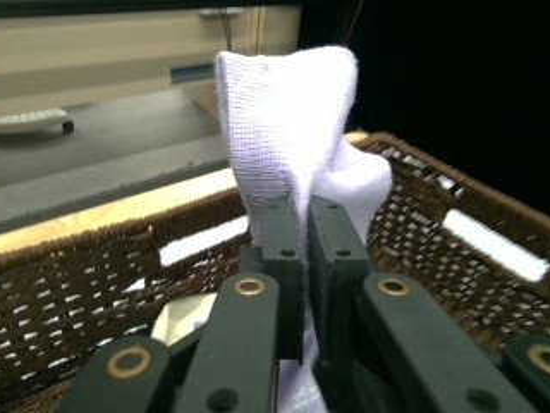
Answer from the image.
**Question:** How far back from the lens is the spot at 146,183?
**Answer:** The spot at 146,183 appears at a camera distance of 152.2 cm.

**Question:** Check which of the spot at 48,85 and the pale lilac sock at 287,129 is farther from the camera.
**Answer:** Checking the spot at 48,85 against the pale lilac sock at 287,129, the farther from the camera turns out to be the spot at 48,85.

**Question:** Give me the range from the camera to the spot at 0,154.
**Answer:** The image puts the spot at 0,154 at a depth of 158.3 cm.

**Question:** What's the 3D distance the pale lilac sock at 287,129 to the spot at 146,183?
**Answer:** From the pale lilac sock at 287,129 to the spot at 146,183 it is 150.2 cm.

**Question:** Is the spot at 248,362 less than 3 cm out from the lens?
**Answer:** no

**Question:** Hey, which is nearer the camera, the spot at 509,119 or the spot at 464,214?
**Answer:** Between the spot at 509,119 and the spot at 464,214, the one closer to the camera is the spot at 464,214.

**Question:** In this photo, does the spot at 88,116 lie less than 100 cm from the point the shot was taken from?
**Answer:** no

